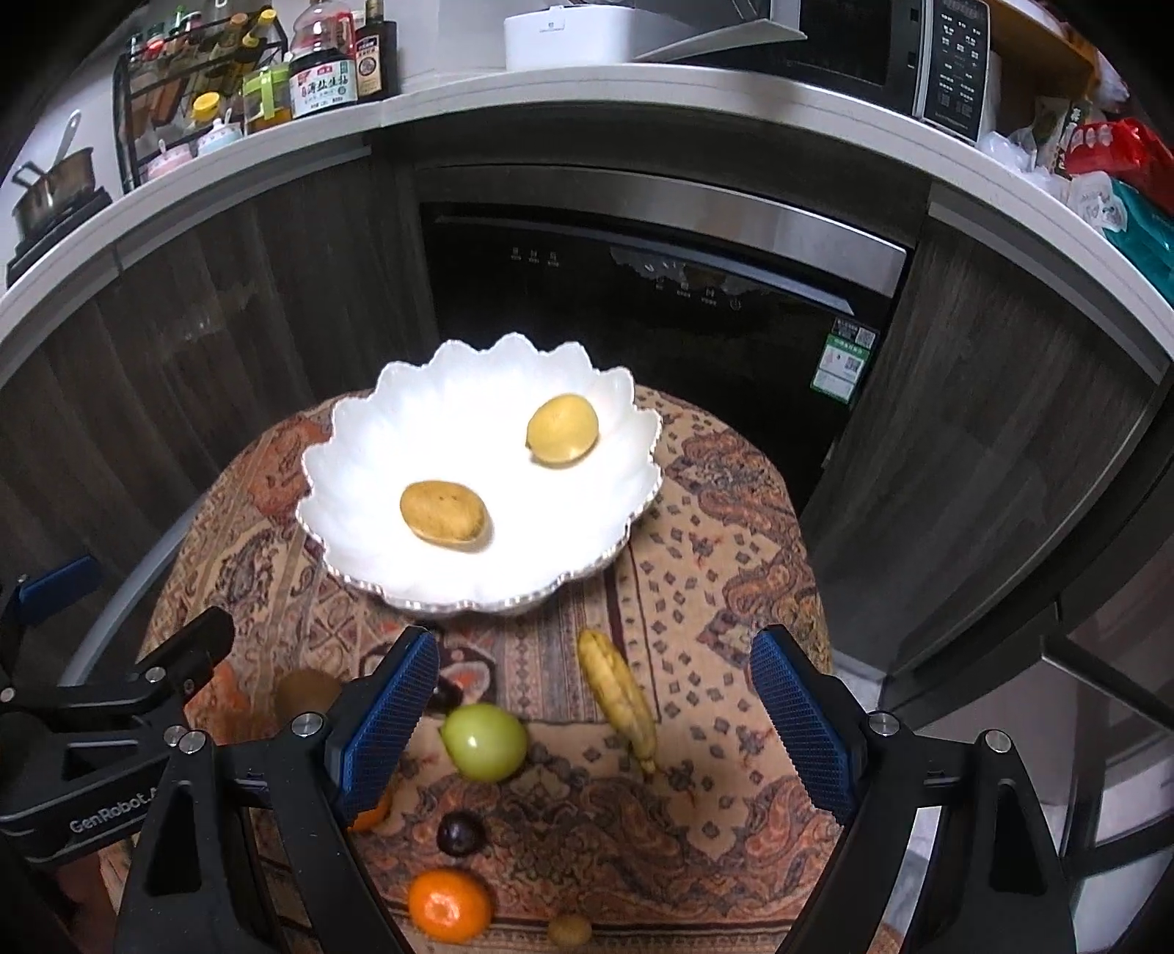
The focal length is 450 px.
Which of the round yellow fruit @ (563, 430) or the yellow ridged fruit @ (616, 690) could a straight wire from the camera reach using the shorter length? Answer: the yellow ridged fruit
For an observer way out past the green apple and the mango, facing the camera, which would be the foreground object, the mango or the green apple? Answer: the mango
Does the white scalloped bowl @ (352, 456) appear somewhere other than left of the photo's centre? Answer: no
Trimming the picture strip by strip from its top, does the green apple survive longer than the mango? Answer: yes
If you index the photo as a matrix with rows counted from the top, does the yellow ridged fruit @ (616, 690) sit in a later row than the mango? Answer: yes
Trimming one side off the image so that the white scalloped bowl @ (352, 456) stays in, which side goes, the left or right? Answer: right
